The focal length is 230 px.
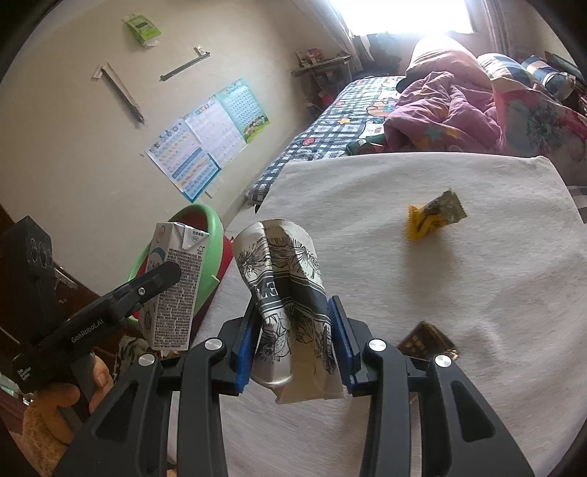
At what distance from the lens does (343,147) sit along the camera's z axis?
1.030m

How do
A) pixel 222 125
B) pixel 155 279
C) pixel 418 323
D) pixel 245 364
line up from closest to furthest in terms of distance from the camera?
1. pixel 245 364
2. pixel 155 279
3. pixel 418 323
4. pixel 222 125

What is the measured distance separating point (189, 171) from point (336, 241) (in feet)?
5.342

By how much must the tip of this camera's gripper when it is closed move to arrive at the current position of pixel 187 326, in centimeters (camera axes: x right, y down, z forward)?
(-9.5, 3.2, 4.6)

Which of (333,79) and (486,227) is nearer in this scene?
(486,227)

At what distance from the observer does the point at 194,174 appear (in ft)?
5.148

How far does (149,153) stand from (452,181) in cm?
167.8

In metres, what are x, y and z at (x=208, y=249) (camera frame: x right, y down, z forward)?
(-0.116, 0.002, 0.293)

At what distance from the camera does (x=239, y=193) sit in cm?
196.6

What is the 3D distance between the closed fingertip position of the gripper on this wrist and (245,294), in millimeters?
168

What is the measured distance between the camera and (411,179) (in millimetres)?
279

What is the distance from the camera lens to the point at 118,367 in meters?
0.787

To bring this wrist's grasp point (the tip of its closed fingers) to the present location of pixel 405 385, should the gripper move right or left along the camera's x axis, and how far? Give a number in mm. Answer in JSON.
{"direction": "right", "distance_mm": 33}

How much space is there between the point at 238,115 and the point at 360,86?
112.3cm

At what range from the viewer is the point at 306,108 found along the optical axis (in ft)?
8.008

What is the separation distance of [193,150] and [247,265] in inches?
69.90

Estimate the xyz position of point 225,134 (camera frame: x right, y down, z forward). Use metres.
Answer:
(-0.589, -0.968, 1.701)

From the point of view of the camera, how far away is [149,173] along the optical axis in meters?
1.283

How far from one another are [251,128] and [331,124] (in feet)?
3.243

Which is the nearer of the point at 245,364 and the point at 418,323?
the point at 245,364

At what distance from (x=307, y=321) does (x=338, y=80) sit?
2.975 meters

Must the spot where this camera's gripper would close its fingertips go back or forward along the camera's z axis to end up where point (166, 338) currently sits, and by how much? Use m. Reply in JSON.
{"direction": "forward", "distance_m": 0.029}

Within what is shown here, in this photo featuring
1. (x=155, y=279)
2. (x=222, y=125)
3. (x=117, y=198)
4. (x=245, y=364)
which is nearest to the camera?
(x=245, y=364)

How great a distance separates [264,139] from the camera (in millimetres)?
2058

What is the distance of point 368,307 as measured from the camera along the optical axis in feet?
0.683

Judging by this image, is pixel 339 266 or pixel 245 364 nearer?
pixel 245 364

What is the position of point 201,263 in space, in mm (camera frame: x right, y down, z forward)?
(-79, 13, 183)
